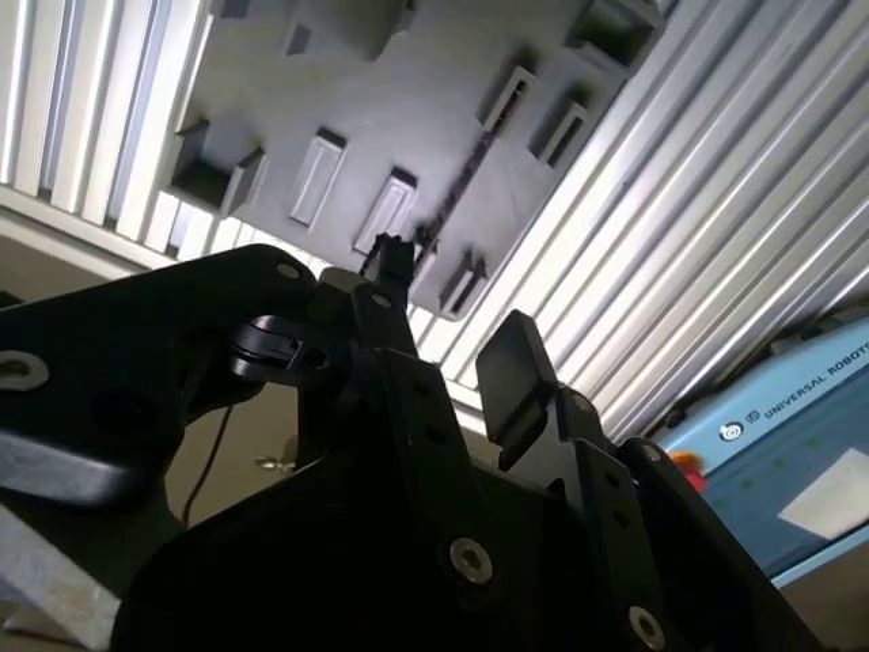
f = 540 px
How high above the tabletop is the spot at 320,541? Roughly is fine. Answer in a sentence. Its height is 0.28 metres.
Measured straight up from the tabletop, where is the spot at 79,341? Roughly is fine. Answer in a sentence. Its height is 0.26 metres.
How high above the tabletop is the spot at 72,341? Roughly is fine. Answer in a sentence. It's 0.26 metres up.
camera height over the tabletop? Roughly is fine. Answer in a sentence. It's 0.32 metres up.
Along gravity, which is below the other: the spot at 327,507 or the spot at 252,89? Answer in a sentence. The spot at 252,89 is lower.
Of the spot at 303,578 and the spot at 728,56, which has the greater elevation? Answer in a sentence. The spot at 303,578 is higher.
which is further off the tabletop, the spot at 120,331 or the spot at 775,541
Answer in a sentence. The spot at 120,331 is higher.
